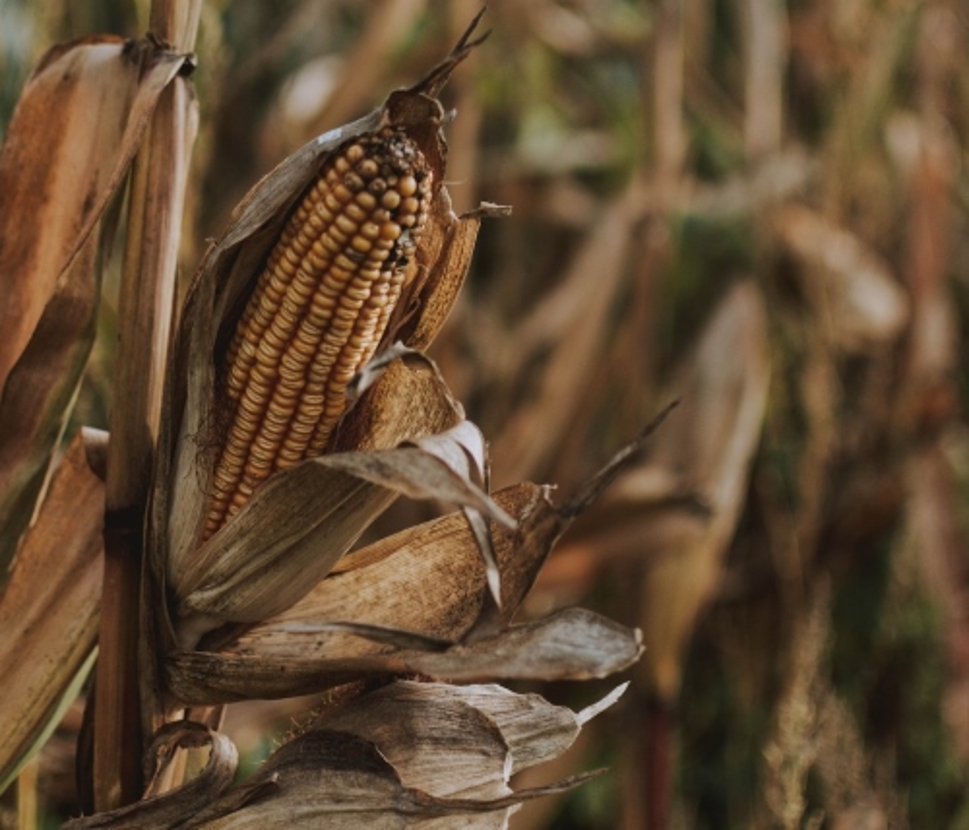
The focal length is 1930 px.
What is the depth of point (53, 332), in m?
0.82
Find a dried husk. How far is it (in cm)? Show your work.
Position in the image: (371, 417)
Edges: (190, 638), (464, 45)
Size in pixels = sqrt((464 - 190)^2 + (638 - 45)^2) = 653 px
Real size: about 24.6 cm
Distance = focal length * real size / size in pixels = 1930 * 24.6 / 653 = 72.7 cm
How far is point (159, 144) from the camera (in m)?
0.78
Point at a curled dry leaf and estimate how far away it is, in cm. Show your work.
Position in the image: (419, 611)
Edges: (171, 677), (663, 414)
Size in pixels = sqrt((663 - 171)^2 + (677 - 414)^2) = 558 px
Real size: about 21.1 cm
Distance = focal length * real size / size in pixels = 1930 * 21.1 / 558 = 73.0 cm
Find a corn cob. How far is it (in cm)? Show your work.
Position in the image: (316, 311)
Edges: (208, 536), (402, 132)
Size in pixels = sqrt((402 - 208)^2 + (536 - 132)^2) = 448 px
Real size: about 16.3 cm
Distance = focal length * real size / size in pixels = 1930 * 16.3 / 448 = 70.2 cm
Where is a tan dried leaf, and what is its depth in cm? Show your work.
Position in the image: (458, 664)
Edges: (167, 683), (640, 644)
Size in pixels = sqrt((640 - 167)^2 + (683 - 644)^2) = 475 px
Real size: about 17.0 cm
Distance = focal length * real size / size in pixels = 1930 * 17.0 / 475 = 69.1 cm
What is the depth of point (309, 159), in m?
0.70
